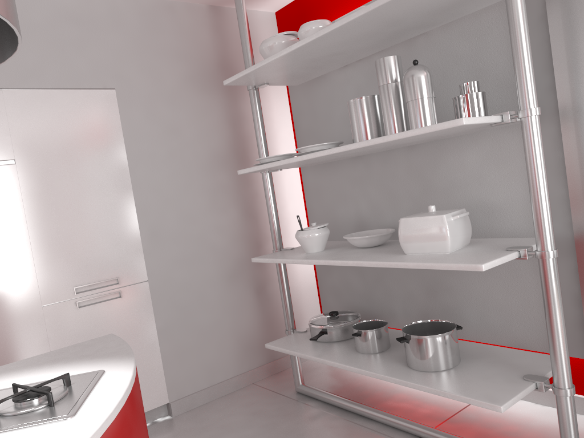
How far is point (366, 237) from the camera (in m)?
2.604
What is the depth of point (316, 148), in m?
2.505
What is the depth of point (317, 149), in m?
2.520
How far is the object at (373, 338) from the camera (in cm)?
259.1
